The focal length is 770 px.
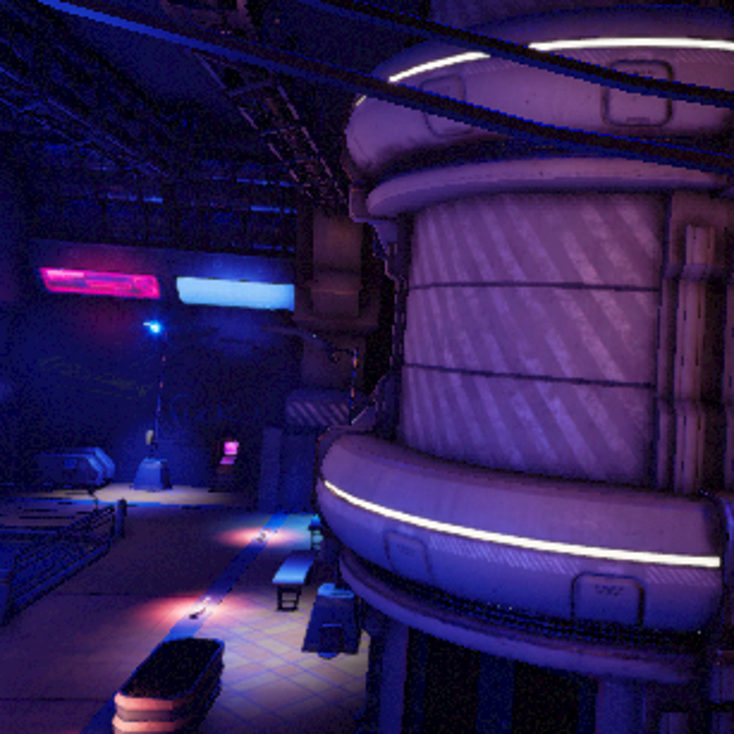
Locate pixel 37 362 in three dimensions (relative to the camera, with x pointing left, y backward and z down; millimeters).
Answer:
(11836, -31752, -382)

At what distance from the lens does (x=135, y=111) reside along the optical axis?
1975 cm

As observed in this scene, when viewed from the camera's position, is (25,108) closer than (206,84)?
Yes

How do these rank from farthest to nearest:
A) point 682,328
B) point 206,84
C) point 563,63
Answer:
point 206,84
point 682,328
point 563,63

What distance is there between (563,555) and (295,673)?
9.09m

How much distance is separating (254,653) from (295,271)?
661 inches

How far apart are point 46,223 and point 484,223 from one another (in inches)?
1019

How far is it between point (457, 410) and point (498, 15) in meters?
4.55

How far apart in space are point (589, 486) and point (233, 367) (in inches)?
979

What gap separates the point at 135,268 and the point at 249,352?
5.08 m

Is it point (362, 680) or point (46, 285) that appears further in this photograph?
point (46, 285)

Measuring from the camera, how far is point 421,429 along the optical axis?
30.9 ft

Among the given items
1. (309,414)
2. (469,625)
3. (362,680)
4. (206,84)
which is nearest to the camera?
(469,625)

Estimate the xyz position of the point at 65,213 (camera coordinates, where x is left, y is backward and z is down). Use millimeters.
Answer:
(10637, -30472, -5769)

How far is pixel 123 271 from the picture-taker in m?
30.3

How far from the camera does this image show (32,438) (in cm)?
3142

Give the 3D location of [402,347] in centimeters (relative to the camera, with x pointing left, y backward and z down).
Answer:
(-53, -1026, -28)

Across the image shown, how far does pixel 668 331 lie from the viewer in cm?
732

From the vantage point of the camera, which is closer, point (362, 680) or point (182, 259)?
point (362, 680)

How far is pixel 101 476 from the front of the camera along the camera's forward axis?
3012 centimetres

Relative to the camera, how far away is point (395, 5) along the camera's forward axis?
15.0 m

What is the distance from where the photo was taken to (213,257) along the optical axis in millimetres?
29965

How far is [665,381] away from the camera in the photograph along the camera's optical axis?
7344 millimetres
